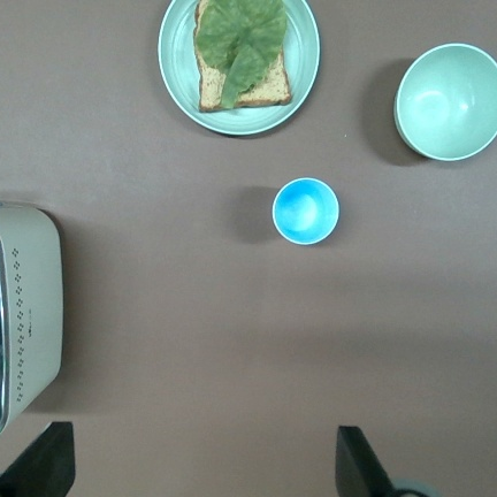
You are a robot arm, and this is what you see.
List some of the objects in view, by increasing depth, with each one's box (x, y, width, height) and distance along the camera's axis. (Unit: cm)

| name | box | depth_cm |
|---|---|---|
| green lettuce leaf | [196, 0, 90, 108] | 53.2 |
| bread slice | [194, 0, 98, 112] | 55.1 |
| mint green plate | [158, 0, 162, 136] | 55.3 |
| small blue cup | [273, 177, 66, 68] | 58.9 |

